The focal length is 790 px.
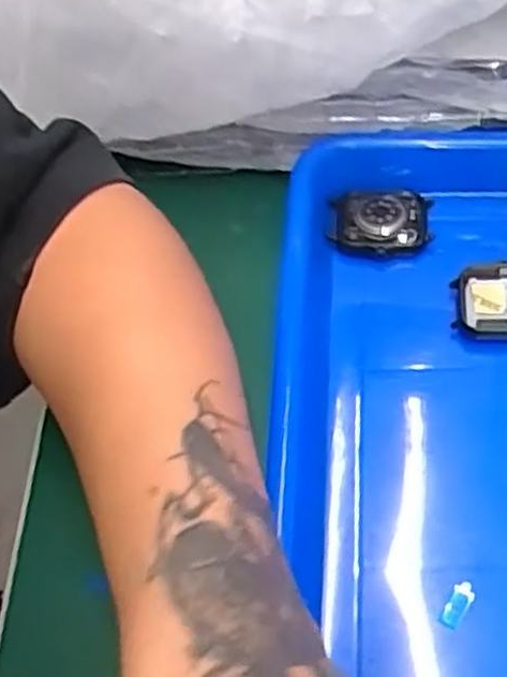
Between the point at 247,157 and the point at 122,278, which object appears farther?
the point at 247,157

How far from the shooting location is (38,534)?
1.017 feet

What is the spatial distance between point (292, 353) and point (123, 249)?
127mm

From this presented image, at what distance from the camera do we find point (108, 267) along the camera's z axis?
0.280 metres

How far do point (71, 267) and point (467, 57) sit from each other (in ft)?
0.671

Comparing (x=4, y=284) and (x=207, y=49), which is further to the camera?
(x=207, y=49)

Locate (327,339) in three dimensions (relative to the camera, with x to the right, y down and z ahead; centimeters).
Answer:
(3.7, 0.1, 38.3)

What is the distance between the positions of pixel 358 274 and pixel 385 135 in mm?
71

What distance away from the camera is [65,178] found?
0.295 m

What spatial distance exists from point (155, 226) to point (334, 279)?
0.107 metres

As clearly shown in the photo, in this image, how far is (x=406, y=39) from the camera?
0.326 m

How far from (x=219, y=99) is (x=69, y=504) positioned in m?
0.181

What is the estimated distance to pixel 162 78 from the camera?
1.184 ft

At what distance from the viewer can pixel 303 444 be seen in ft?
1.278

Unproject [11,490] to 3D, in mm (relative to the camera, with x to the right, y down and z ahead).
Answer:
(-315, 207, 1126)

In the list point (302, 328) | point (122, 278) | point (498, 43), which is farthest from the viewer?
point (302, 328)

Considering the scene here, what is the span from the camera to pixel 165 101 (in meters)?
0.364

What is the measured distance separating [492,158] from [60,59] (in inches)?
7.95

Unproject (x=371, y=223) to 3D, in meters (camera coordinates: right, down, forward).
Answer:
(0.058, -0.055, 0.376)

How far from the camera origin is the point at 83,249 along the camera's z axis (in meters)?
0.284

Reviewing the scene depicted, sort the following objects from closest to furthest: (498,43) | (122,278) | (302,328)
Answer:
(122,278)
(498,43)
(302,328)

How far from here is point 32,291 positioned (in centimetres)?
28.5
